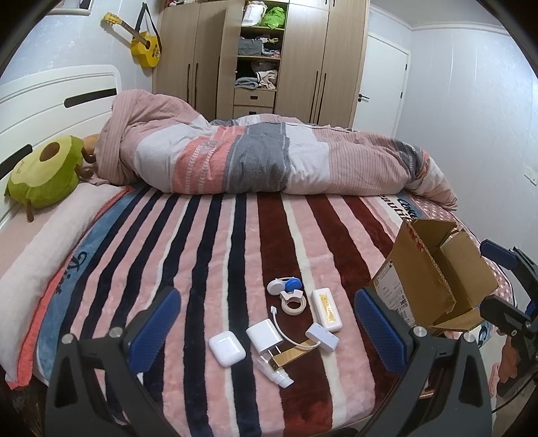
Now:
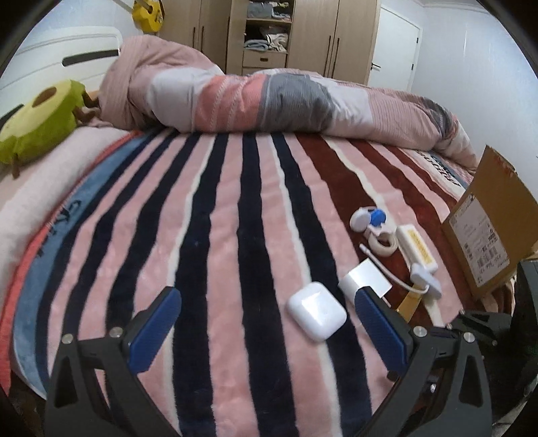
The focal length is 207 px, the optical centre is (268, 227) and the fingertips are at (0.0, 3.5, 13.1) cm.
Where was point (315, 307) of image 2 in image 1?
[225, 346]
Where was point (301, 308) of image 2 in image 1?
[216, 346]
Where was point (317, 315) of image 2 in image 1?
[225, 351]
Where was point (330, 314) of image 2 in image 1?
[233, 351]
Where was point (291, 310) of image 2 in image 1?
[210, 346]
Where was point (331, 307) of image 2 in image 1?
[235, 347]
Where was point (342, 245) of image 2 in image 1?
[256, 306]
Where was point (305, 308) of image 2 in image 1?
[218, 346]
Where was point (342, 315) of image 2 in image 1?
[242, 353]
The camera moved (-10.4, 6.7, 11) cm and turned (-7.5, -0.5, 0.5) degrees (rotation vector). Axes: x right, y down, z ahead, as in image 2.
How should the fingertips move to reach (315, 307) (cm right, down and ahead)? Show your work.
Same point in image 1: (225, 346)
Lens distortion: too large to triangulate
Depth by eye ≈ 17.1 cm
Right of the camera ≈ 4.2 cm
Down from the camera ≈ 7.1 cm
From the fingertips = (right, down, depth) − fingertips = (4.2, 7.1, 17.1) − (0.0, 3.5, 13.1) = (4.2, 3.6, 4.0) cm
Between the fingers? no
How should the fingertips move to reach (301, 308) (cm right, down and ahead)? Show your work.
Same point in image 1: (216, 346)
Lens distortion: too large to triangulate
Depth by eye ≈ 17.0 cm
Right of the camera ≈ 2.9 cm
Down from the camera ≈ 7.1 cm
From the fingertips = (right, down, depth) − fingertips = (2.9, 7.1, 17.0) − (0.0, 3.5, 13.1) = (2.9, 3.6, 3.9) cm
Between the fingers? no
